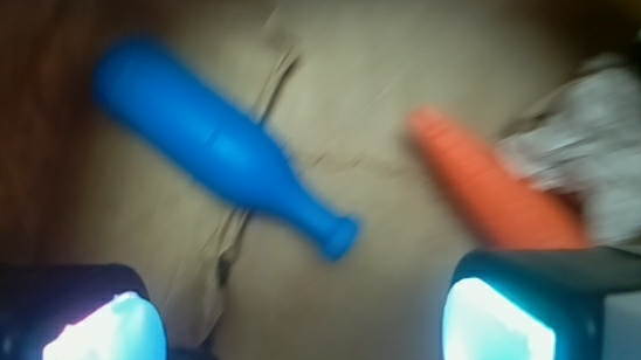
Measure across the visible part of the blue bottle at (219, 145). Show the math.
True size ≈ 12.1 cm
Edges: (103, 56), (352, 246)
Apparent size = √((352 − 103)² + (246 − 56)²) = 313 px
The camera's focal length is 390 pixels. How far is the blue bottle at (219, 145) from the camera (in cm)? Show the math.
Depth = focal length × true size ÷ apparent size = 390 × 12.1 ÷ 313 = 15.1 cm
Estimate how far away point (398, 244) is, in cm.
16.5
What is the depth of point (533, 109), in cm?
15.2
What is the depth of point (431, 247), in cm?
16.4
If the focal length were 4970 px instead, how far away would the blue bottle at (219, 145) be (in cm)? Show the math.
Depth = focal length × true size ÷ apparent size = 4970 × 12.1 ÷ 313 = 192.1 cm
